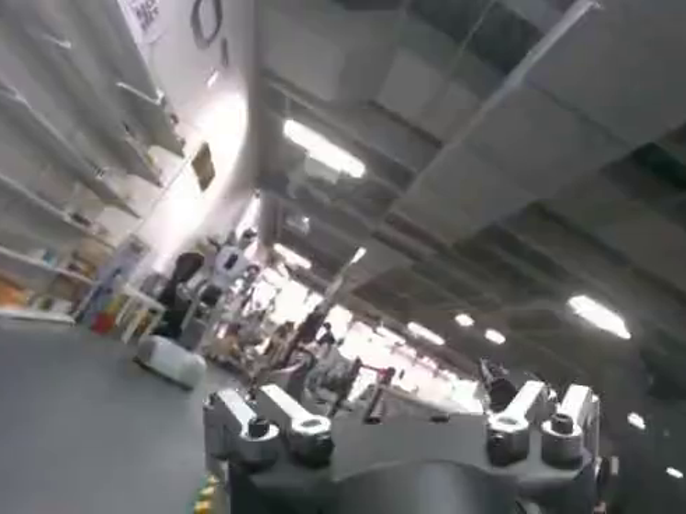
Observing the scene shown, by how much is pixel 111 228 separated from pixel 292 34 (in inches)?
105.96

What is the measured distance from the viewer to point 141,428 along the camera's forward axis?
102.46 inches

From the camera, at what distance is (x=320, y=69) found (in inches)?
204.33

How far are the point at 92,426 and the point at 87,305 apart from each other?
2.265 metres

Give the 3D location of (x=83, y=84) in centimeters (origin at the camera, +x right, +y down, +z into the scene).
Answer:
(-139.6, -92.8, 259.8)

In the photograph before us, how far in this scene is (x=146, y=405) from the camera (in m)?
3.124

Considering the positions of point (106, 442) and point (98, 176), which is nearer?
point (106, 442)

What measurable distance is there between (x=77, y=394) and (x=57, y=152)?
4.573 ft

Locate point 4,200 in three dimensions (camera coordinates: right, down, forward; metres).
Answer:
(-1.911, -0.319, 2.748)

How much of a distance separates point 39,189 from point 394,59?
3143mm

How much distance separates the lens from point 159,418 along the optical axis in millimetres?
3029

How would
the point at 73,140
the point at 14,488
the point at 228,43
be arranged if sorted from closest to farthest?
1. the point at 14,488
2. the point at 73,140
3. the point at 228,43

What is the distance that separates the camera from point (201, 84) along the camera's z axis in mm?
4411

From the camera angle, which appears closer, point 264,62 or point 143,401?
point 143,401

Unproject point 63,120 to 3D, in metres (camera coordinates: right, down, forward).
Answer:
(-1.625, -0.793, 2.816)

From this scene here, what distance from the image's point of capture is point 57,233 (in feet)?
11.257

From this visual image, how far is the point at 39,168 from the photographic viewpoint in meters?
2.886

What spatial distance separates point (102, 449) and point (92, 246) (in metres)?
2.343

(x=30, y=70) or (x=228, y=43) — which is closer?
(x=30, y=70)

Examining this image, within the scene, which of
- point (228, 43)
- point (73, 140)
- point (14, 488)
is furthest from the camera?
point (228, 43)

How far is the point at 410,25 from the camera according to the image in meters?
3.986

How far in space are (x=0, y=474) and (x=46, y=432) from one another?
50.4cm

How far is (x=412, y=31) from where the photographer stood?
403.3 centimetres
